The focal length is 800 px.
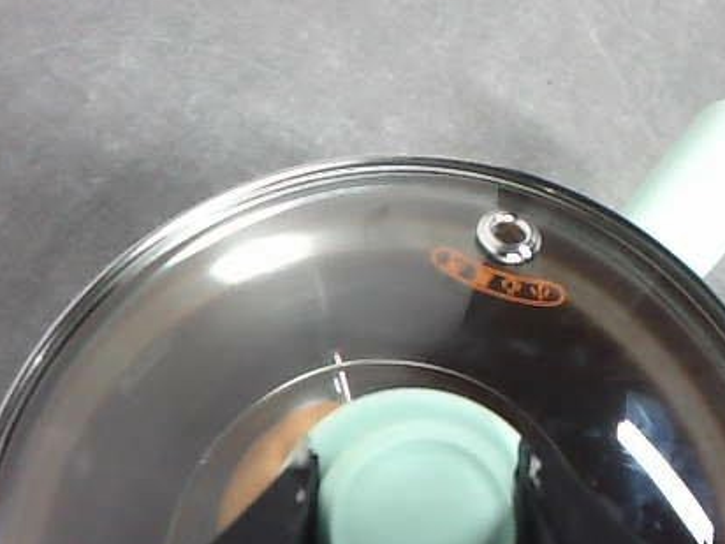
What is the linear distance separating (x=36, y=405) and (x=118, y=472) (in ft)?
0.067

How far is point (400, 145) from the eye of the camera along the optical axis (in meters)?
0.346

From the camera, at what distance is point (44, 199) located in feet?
1.090

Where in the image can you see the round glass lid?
(389, 439)

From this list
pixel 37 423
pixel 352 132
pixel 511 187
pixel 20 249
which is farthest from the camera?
pixel 352 132

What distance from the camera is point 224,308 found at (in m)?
0.173

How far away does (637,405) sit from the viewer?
16.8cm

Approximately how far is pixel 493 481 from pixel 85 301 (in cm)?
9.4

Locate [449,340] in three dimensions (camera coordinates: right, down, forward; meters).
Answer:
(0.020, 0.016, 0.179)

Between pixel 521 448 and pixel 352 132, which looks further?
pixel 352 132

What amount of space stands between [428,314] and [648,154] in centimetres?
21.1

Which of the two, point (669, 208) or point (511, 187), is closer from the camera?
point (511, 187)

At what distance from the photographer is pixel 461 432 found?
0.113m

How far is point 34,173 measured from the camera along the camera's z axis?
0.337 m

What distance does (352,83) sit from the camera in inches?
14.10

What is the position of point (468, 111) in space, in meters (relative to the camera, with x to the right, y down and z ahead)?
(0.047, -0.071, 0.353)

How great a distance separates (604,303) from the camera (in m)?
0.173

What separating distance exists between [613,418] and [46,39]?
0.302 meters
